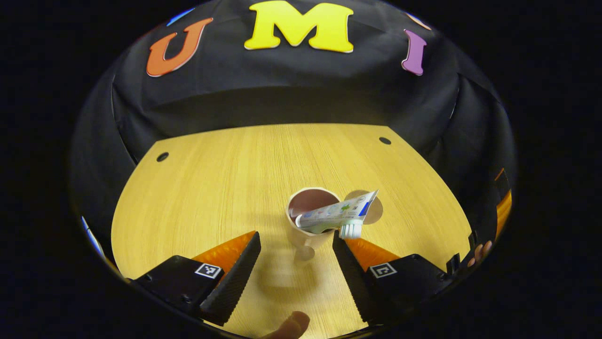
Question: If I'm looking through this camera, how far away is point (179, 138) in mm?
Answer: 432 millimetres

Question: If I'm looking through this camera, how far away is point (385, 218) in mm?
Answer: 260 millimetres

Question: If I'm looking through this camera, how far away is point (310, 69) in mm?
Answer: 343 millimetres

